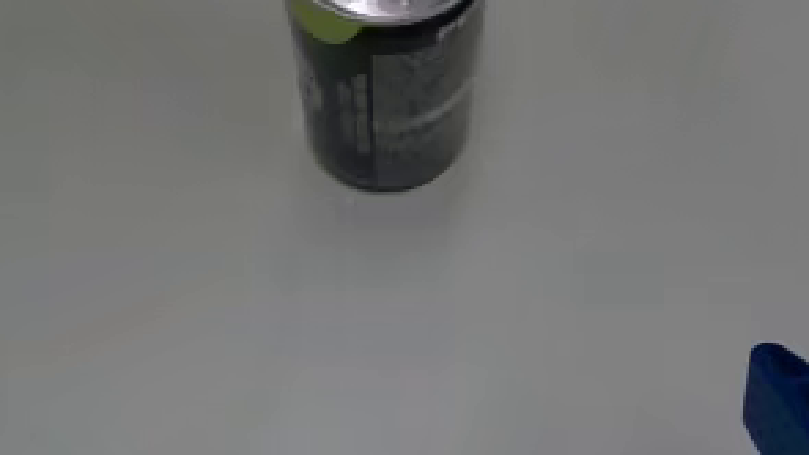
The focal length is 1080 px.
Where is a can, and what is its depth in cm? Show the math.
Pixel: (385, 17)
Endpoints: (289, 19), (484, 19)
Size in the image = 484 − 289 = 195 px
True size ≈ 4.8 cm
Distance = focal length × true size / size in the image = 1080 × 4.8 / 195 = 26.6 cm
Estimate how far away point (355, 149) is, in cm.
30.9
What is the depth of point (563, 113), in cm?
34.9
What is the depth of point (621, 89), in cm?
35.2
